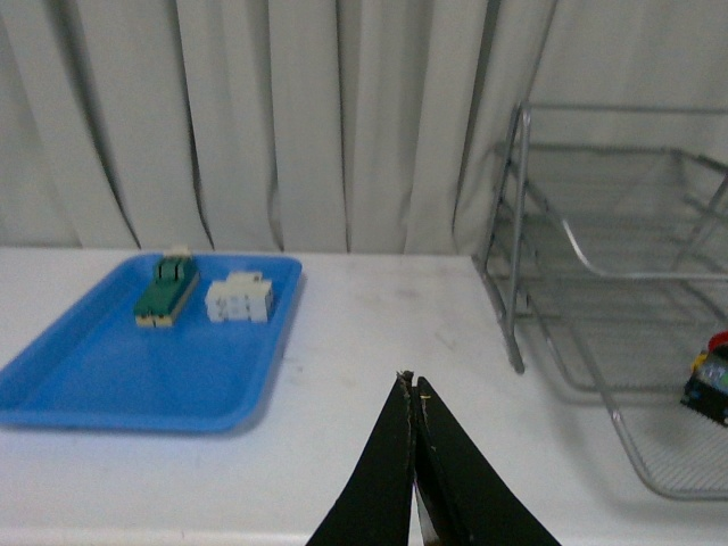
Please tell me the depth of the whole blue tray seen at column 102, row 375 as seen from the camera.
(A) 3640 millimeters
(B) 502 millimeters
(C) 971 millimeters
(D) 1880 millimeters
B
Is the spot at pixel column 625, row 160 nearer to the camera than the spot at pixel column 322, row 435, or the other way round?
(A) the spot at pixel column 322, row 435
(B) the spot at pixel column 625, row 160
A
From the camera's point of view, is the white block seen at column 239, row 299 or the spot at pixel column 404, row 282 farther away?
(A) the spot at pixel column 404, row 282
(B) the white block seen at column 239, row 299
A
